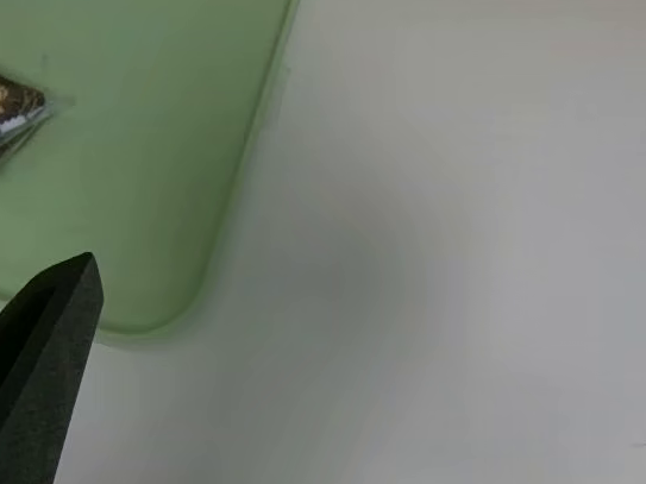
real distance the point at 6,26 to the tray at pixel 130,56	6.1 centimeters
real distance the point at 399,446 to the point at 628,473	9.5 centimeters
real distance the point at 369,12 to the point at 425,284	13.0 centimeters
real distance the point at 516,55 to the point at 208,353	19.3 centimeters
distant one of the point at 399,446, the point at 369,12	the point at 369,12
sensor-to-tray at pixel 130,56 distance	36.5 centimeters
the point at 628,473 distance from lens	31.1 centimeters
